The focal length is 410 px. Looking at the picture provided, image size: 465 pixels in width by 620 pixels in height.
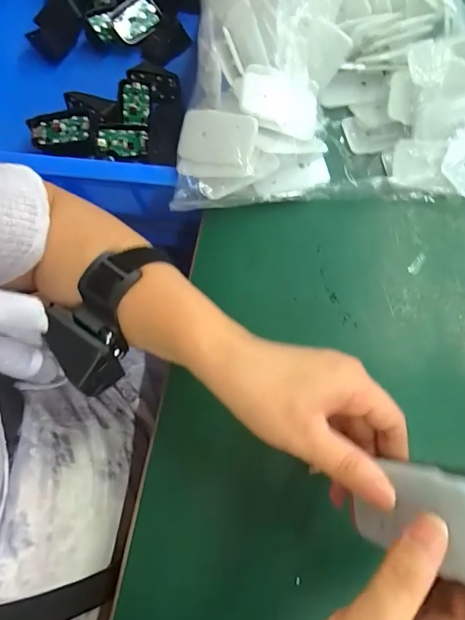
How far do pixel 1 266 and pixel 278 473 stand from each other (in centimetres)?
22.9

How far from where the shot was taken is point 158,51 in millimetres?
556

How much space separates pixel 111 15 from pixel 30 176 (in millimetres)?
407

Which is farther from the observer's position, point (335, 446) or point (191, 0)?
point (191, 0)

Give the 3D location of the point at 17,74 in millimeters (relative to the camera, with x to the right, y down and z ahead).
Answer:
(-290, -323, 560)

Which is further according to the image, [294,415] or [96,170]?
[96,170]

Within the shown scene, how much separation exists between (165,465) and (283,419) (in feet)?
0.42

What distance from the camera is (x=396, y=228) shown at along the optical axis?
1.128ft

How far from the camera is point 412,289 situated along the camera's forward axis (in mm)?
334

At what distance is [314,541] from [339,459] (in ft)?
0.35

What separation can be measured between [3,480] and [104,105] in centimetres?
43.8

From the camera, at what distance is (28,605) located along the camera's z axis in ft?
0.99

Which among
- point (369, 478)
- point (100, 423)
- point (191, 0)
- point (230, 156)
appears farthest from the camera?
point (191, 0)

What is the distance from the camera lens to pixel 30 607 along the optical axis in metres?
0.30

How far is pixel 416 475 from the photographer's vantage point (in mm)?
206

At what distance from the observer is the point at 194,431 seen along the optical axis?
0.31 metres

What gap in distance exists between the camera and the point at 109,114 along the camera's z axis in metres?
0.51

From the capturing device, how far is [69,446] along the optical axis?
0.35 metres

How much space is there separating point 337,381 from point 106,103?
466 mm

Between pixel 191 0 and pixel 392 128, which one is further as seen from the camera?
pixel 191 0

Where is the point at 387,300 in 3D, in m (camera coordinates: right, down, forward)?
(0.129, -0.009, 0.335)

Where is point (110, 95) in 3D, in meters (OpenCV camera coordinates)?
(-0.157, -0.282, 0.528)

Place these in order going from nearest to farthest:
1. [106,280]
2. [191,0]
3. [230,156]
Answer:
[106,280] < [230,156] < [191,0]
